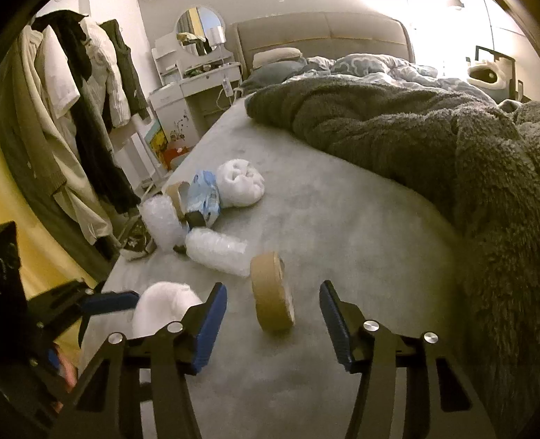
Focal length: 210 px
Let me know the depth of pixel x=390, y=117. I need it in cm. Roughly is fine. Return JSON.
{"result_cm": 21}
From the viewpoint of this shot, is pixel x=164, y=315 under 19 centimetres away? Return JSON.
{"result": true}
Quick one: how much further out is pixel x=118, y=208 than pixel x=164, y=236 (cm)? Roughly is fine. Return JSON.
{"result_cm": 46}
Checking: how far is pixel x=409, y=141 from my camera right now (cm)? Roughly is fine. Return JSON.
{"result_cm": 18}
